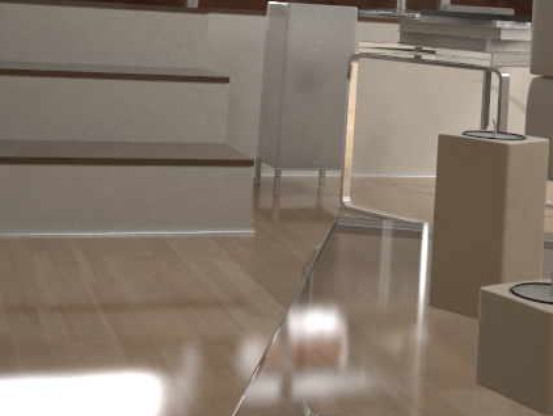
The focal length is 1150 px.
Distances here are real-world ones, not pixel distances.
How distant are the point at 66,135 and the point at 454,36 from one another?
886mm

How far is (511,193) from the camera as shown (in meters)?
0.89

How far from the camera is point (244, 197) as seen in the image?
2.44 m

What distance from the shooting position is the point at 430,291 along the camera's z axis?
0.94 metres

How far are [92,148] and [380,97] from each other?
109cm

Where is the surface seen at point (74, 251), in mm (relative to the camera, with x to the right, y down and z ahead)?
(-370, 73, 2216)

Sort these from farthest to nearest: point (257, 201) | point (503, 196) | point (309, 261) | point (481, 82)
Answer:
point (481, 82) > point (257, 201) > point (309, 261) > point (503, 196)

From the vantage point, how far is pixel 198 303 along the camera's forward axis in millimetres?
1903

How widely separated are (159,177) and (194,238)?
0.46 ft

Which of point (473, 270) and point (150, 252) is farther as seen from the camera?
point (150, 252)

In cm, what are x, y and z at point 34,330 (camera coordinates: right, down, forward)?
(-34, 16, 173)

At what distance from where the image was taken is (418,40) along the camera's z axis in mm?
2671

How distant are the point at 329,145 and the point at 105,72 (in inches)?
25.5

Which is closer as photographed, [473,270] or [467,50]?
[473,270]

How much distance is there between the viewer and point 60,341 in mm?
1677

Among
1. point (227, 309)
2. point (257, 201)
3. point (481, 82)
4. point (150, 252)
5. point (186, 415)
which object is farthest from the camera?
point (481, 82)

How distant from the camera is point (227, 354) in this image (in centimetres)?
165

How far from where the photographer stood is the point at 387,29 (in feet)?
10.7

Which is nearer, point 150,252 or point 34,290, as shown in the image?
point 34,290

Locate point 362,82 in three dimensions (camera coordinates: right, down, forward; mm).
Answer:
(242, -350, 3267)

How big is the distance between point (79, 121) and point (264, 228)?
0.47m

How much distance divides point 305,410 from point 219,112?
6.48ft

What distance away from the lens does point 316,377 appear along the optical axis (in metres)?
0.76
